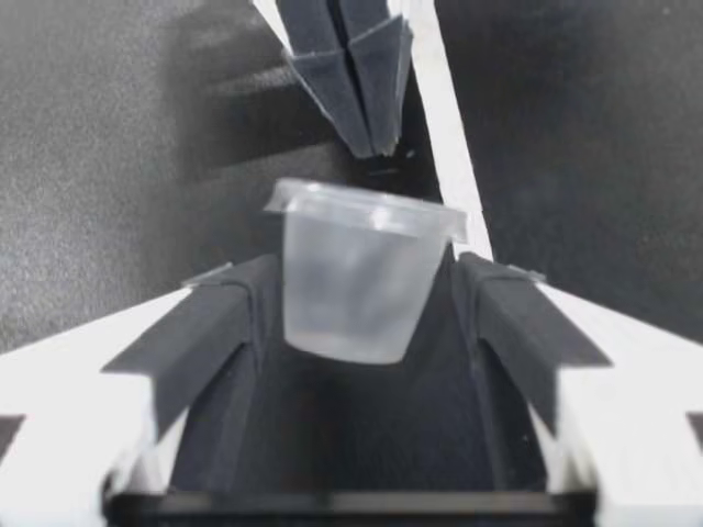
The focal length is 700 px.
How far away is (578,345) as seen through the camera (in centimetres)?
7.6

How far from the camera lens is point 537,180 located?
17.1cm

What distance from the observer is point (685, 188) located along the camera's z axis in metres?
0.16

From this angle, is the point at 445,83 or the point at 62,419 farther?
the point at 445,83

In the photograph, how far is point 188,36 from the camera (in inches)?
8.42

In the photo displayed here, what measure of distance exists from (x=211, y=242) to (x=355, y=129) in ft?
0.18

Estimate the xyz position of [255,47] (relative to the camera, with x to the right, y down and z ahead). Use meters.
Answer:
(-0.027, -0.067, 0.206)

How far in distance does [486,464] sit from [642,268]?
0.185ft

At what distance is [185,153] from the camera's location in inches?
7.85

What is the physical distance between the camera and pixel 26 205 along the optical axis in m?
0.21

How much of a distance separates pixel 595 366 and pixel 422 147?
0.12 m

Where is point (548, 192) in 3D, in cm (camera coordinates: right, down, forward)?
(4.8, -2.0, 16.9)

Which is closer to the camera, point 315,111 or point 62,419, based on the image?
point 62,419

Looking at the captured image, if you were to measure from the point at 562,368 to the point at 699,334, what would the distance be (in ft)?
0.32

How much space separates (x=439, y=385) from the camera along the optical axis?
6.29 inches

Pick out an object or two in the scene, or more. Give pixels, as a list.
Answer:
- cup (352, 275)

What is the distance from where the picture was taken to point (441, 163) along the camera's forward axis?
179 mm
